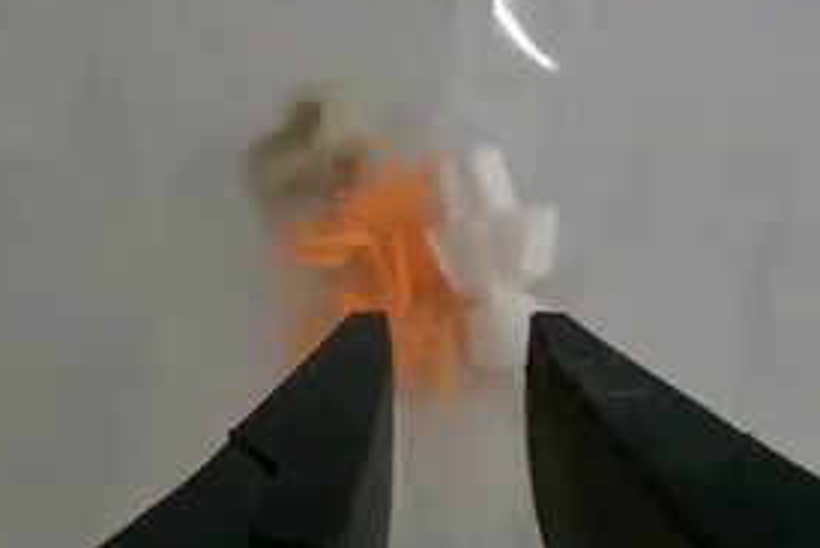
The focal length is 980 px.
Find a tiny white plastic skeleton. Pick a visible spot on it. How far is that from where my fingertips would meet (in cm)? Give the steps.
Where the fingertips would meet: pixel (479, 370), depth ≈ 10.9 cm
Tiny white plastic skeleton: pixel (495, 238), depth ≈ 15.0 cm
Ahead = object depth − fingertip depth = 15.0 − 10.9 = 4.1 cm
Right of the fingertips ≈ 0.7 cm
Down from the fingertips ≈ -1.3 cm
Distance = √(ahead² + right² + down²) = √(4.1² + 0.7² + (-1.3)²) = 4.4 cm
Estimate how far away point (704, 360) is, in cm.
15.2
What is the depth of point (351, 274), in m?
0.157
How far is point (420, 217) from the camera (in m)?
0.155
